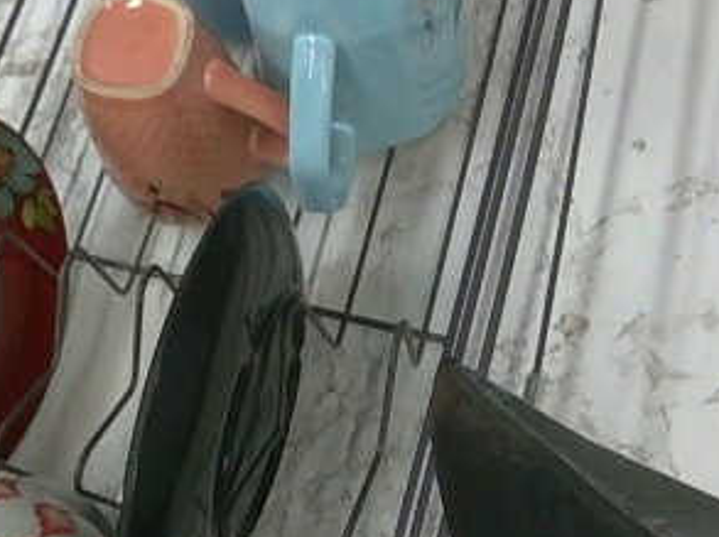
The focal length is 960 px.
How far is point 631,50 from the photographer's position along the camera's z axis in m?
0.43

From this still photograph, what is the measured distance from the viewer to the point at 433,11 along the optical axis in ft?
1.10

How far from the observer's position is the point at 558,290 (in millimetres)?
398

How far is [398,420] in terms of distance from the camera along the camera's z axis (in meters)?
0.39

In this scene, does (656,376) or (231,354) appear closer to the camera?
(231,354)

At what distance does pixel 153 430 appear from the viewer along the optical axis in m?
0.25

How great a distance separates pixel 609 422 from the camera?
1.246 feet

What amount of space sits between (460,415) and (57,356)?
0.976 feet

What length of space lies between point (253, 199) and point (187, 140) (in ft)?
0.20

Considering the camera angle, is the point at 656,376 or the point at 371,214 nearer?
the point at 656,376

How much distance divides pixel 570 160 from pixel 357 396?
0.13 meters

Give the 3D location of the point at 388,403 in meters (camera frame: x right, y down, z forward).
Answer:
(0.010, 0.053, 0.386)

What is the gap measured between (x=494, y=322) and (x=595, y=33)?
5.40 inches

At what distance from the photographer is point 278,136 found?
36.8 centimetres

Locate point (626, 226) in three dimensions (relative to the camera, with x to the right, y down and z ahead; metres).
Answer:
(0.104, -0.017, 0.405)

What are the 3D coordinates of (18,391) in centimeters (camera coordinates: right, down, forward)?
(-13.8, 5.0, 37.5)

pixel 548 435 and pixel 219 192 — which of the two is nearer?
pixel 548 435

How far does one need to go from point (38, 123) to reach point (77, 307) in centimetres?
9.8

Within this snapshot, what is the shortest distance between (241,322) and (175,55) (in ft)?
0.34

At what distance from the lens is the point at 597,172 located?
413 mm

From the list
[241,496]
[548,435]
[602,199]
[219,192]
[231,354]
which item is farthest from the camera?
[602,199]

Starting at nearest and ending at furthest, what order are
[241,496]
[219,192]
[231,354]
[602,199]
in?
1. [231,354]
2. [241,496]
3. [219,192]
4. [602,199]

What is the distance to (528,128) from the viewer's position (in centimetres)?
42.2
